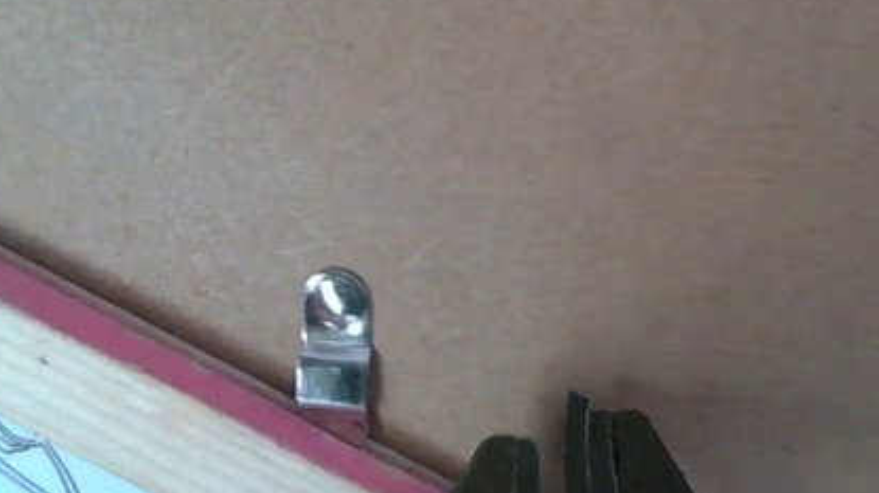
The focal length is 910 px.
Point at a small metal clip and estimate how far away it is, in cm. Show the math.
Location: (337, 364)
Opposite edges: (329, 427), (345, 269)
Size in pixels = √((345 − 329)² + (427 − 269)²) = 159 px
Actual size ≈ 1.8 cm
Depth = focal length × actual size ÷ size in pixels = 910 × 1.8 ÷ 159 = 10.3 cm
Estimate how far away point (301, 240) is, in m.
0.10
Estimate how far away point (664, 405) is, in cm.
9.8
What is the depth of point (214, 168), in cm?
9.7
